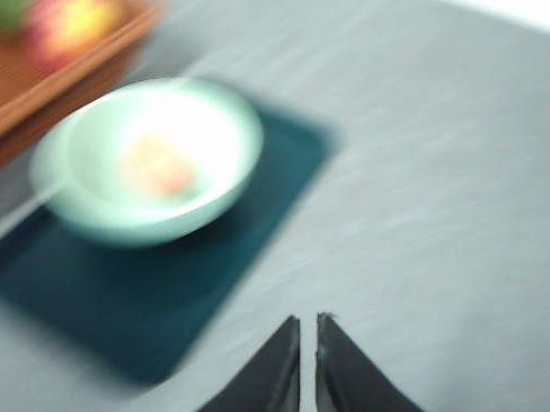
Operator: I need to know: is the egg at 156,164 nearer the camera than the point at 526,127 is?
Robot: Yes.
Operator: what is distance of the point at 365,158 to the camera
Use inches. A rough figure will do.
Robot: About 18 inches.
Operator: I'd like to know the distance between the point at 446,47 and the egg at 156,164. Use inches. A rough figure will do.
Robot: About 15 inches.
